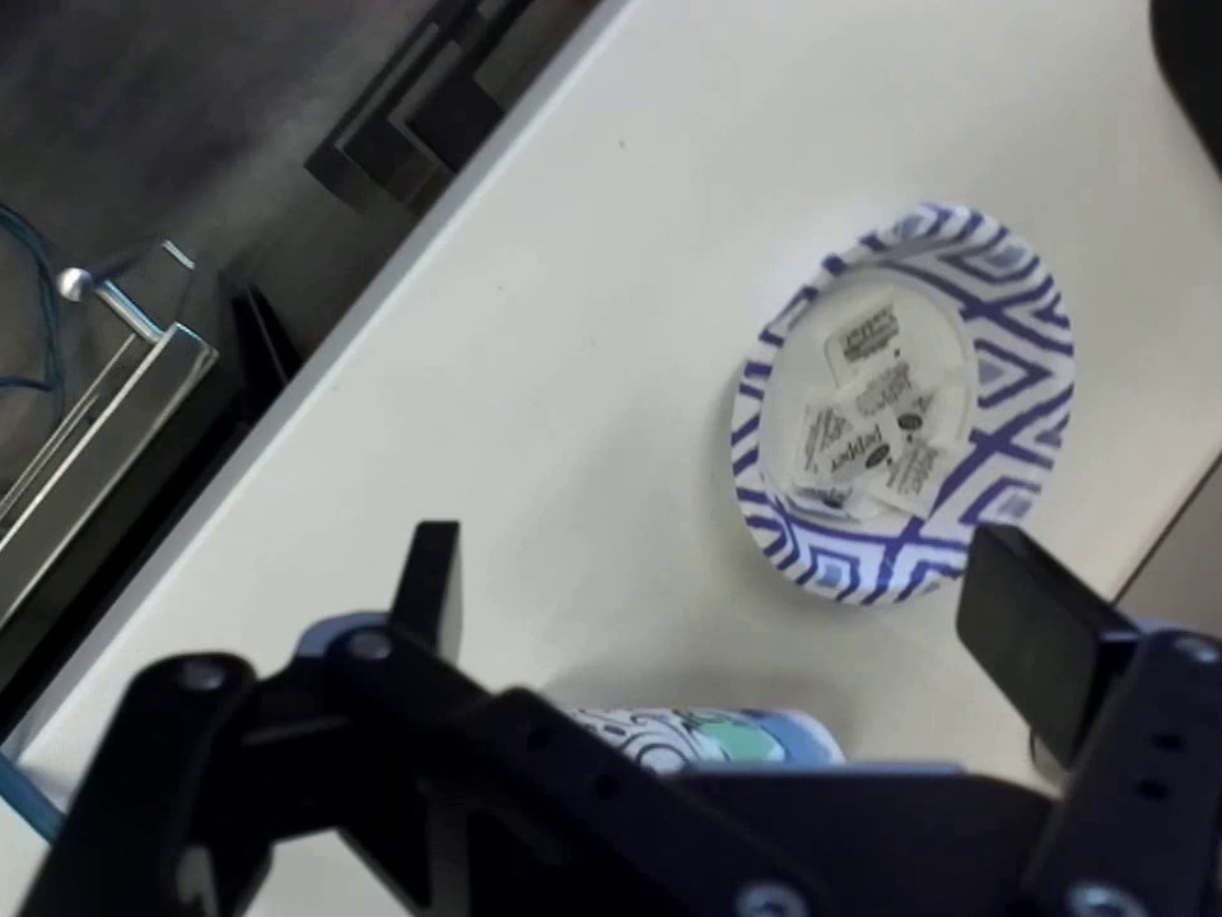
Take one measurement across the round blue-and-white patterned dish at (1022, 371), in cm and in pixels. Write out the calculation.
Physical size ≈ 14.8 cm
Edges: (770, 563), (1039, 258)
Size in the image = √((1039 - 770)² + (563 - 258)²) = 407 px
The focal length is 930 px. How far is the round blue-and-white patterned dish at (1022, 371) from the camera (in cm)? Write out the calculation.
Distance from the camera = focal length × physical size / size in the image = 930 × 14.8 / 407 = 33.8 cm
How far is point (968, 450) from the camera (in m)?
0.376
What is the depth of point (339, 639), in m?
0.117
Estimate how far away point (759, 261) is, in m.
0.340
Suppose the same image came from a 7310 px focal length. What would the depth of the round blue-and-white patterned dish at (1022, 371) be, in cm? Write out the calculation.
Distance from the camera = focal length × physical size / size in the image = 7310 × 14.8 / 407 = 265.8 cm
